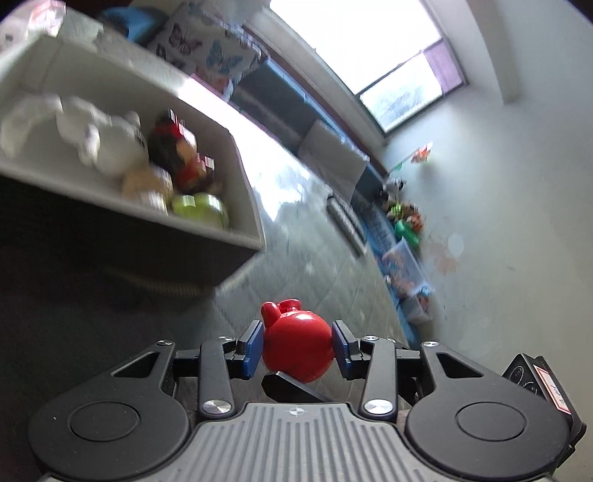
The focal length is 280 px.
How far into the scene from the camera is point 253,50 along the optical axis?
1.294 m

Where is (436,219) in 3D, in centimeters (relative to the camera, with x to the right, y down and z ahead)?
(117.5, -19.8, 211.5)

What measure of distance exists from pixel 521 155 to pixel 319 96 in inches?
72.81

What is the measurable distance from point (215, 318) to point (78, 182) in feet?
0.543

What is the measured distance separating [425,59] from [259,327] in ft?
10.423

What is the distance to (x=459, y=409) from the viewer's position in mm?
50

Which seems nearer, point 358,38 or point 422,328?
point 422,328

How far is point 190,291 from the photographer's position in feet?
0.719

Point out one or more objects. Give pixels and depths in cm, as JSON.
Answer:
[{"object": "grey box", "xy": [244, 206], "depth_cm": 24.2}, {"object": "red-and-black doll", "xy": [181, 154], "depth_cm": 23.6}, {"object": "white plush", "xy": [101, 140], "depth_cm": 17.0}]

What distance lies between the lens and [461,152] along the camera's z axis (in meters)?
2.152

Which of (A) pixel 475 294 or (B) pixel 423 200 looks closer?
(A) pixel 475 294

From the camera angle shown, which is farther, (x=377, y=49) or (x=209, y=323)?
(x=377, y=49)

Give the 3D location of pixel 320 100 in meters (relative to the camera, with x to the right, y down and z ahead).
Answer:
(0.215, -1.255, 2.243)

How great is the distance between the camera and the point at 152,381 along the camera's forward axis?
0.206 feet

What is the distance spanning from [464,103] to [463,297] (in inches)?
80.97

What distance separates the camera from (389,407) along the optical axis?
5.9 centimetres

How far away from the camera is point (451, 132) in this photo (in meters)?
2.308

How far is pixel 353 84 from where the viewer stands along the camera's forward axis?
2.479 meters
